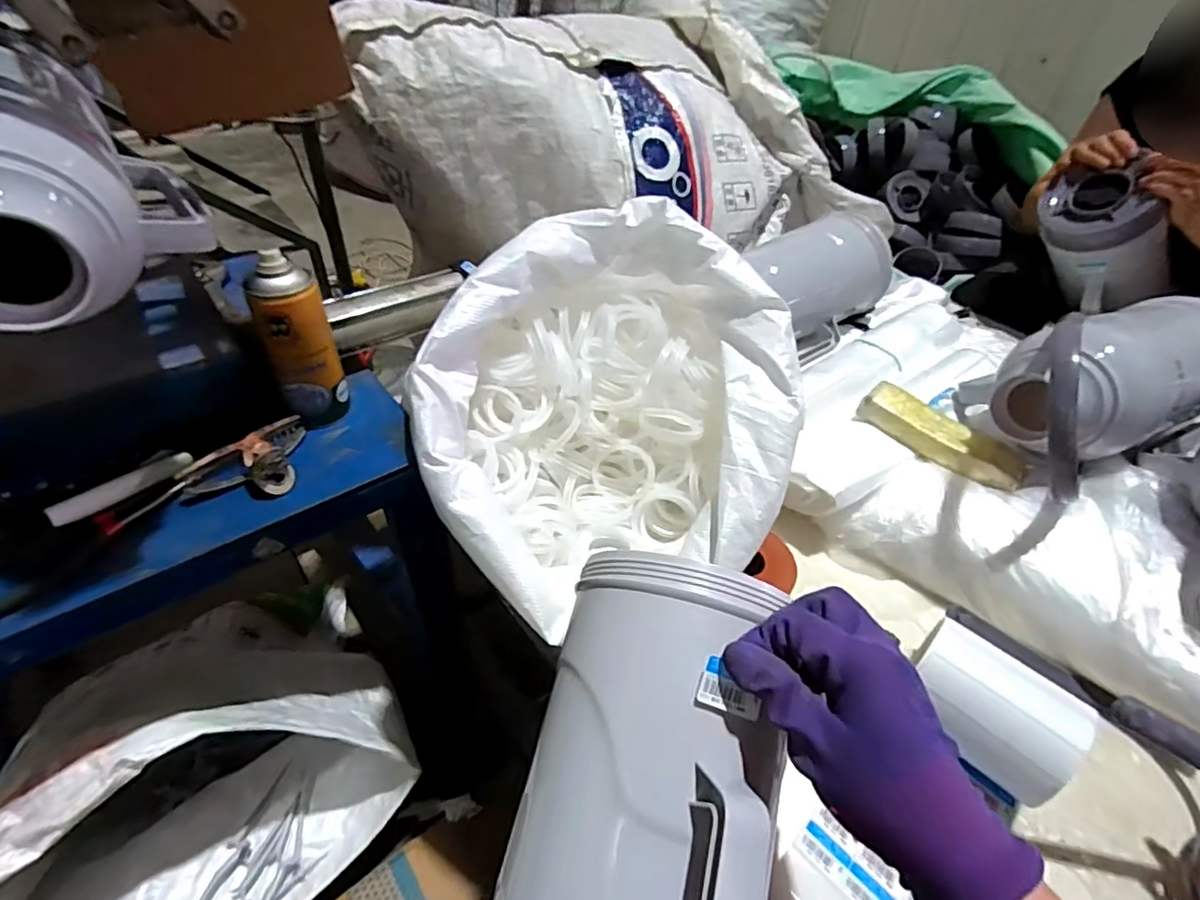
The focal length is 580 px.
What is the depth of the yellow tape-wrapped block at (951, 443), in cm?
64.8
